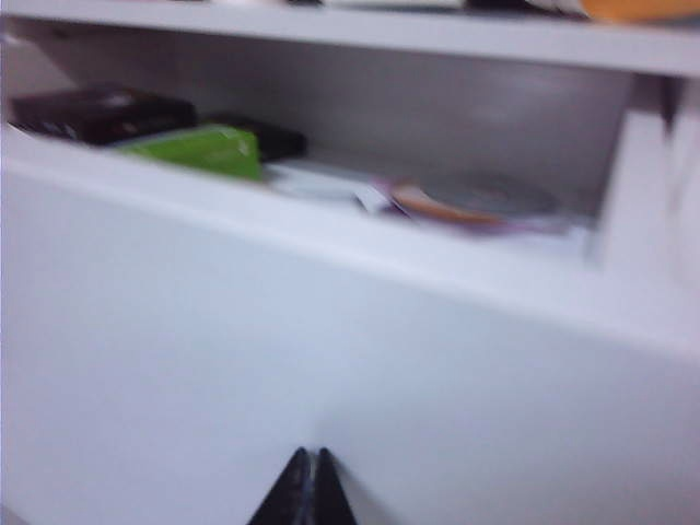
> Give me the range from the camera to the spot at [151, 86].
23.7 inches
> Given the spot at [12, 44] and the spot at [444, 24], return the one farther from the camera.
the spot at [12, 44]
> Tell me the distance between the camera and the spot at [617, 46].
9.8 inches
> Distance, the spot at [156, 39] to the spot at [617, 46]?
20.8 inches
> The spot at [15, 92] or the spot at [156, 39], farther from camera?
the spot at [156, 39]
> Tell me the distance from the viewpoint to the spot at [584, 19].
13.0 inches
